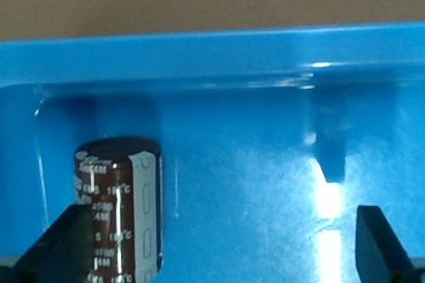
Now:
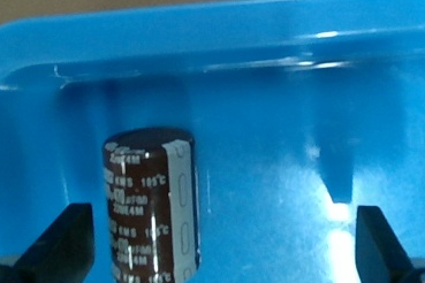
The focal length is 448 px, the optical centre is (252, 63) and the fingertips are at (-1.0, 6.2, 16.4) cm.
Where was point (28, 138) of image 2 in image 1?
[8, 146]
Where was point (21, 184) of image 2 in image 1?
[0, 188]
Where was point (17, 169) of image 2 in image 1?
out of view
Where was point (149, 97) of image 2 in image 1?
[121, 109]
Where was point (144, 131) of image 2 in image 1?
[114, 141]
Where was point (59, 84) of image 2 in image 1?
[39, 99]
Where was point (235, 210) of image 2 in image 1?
[203, 217]
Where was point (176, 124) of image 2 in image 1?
[146, 135]
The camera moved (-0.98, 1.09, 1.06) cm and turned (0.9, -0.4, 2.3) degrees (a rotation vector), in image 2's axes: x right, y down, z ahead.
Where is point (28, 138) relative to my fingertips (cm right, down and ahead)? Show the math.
In image 1: (8, 146)
Lens distortion: small
With the camera's turn undone = (8, 146) rotated by (-0.9, 0.4, -2.3) degrees = (15, 163)
Shift in y = 163 - 138 = 25 px
Pixels from centre = 163 - 63 = 100 px
Depth = (focal length * move down - pixels from centre * move ahead) / shift = (448 * 1.09 - 100 * 1.06) / 25 = (488.32 - 106) / 25 = 382.32 / 25 = 15.3 cm
Right of the camera = (x - centre x) * depth / focal length = (28 - 252) * 15.3 / 448 = -7.7 cm
Down from the camera = (y - centre y) * depth / focal length = (138 - 63) * 15.3 / 448 = 2.6 cm
From the fingertips = (right, down, depth) - fingertips = (-7.7, 2.6, 15.3) - (-1.0, 6.2, 16.4) = (-6.7, -3.6, -1.1) cm
Would closing now pinch that exact spot? no
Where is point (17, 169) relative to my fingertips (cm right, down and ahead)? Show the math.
In image 1: out of view, so can't triangulate
Depth ≈ 14.5 cm
Right of the camera = (x - centre x) * depth / focal length = (17 - 252) * 14.5 / 448 = -7.6 cm
Down from the camera = (y - centre y) * depth / focal length = (169 - 63) * 14.5 / 448 = 3.4 cm
From the fingertips = (right, down, depth) - fingertips = (-7.6, 3.4, 14.5) - (-1.0, 6.2, 16.4) = (-6.6, -2.8, -1.9) cm
Would closing now pinch that exact spot? no
